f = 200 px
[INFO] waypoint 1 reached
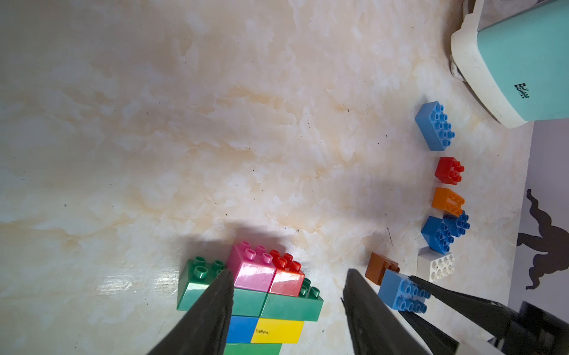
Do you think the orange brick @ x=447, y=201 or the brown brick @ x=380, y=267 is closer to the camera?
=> The brown brick
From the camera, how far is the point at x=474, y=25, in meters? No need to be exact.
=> 0.28 m
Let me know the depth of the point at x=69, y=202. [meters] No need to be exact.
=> 0.13 m
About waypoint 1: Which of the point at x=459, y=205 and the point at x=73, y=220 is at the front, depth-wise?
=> The point at x=73, y=220
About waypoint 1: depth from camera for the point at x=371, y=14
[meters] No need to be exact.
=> 0.24 m
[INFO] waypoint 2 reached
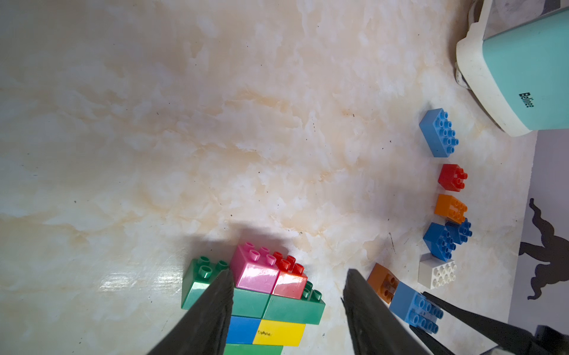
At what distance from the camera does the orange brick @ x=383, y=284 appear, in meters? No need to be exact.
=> 0.25 m
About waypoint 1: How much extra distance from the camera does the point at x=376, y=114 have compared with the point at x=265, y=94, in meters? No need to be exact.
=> 0.07 m
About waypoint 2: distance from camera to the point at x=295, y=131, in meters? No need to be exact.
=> 0.20 m
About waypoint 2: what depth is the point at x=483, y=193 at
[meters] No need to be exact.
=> 0.40 m
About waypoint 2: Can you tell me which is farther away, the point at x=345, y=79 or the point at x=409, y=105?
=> The point at x=409, y=105
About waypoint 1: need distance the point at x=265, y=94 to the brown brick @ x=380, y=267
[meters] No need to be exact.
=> 0.24 m
